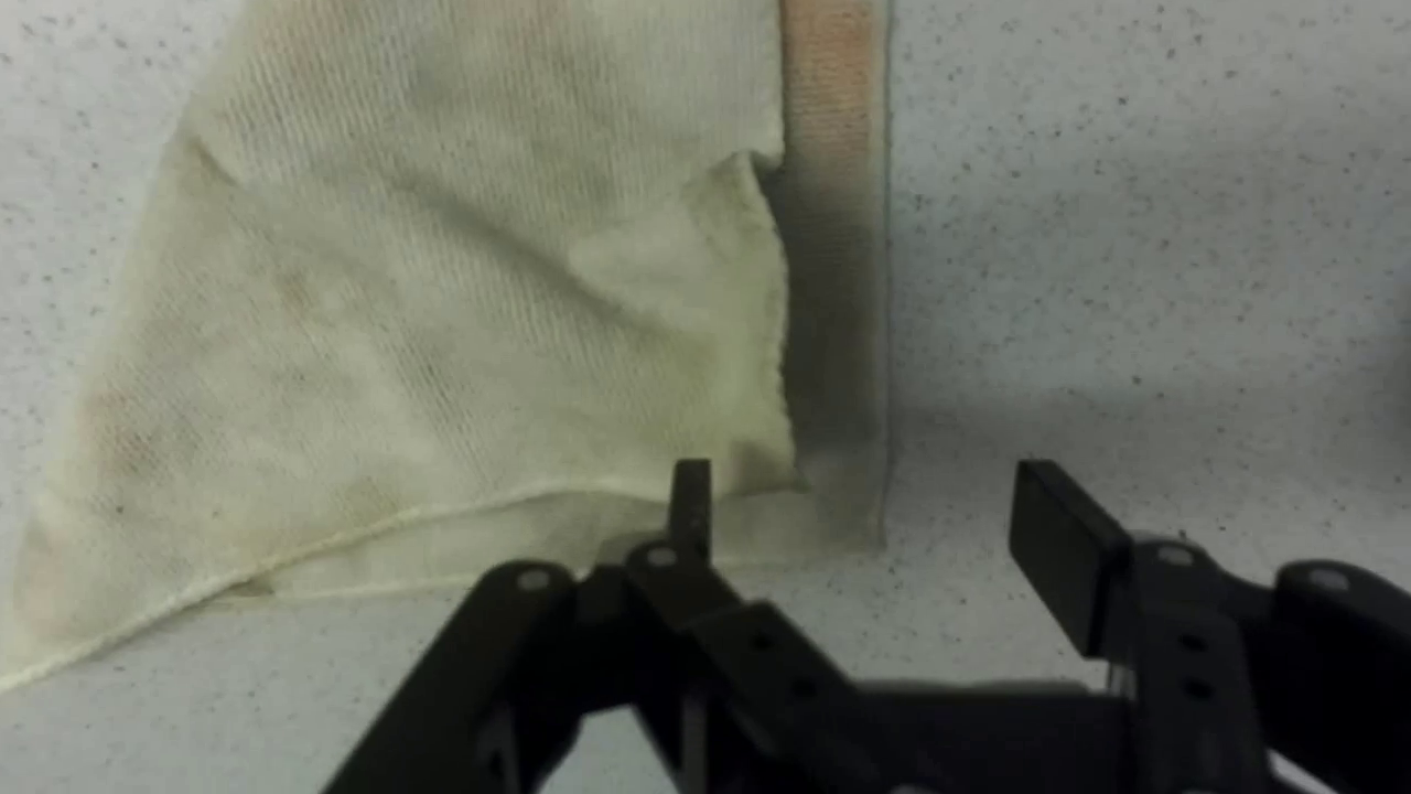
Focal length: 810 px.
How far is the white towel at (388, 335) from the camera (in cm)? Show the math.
Real size ≈ 17.8 cm
Edge pixels: (93, 346), (787, 322)
Size in the image = √((787 − 93)² + (346 − 322)²) = 694 px
Distance from the camera = focal length × real size ÷ size in the image = 810 × 17.8 ÷ 694 = 20.8 cm
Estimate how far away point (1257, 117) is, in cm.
20.2
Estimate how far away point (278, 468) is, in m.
0.225
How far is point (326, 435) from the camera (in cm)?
22.2
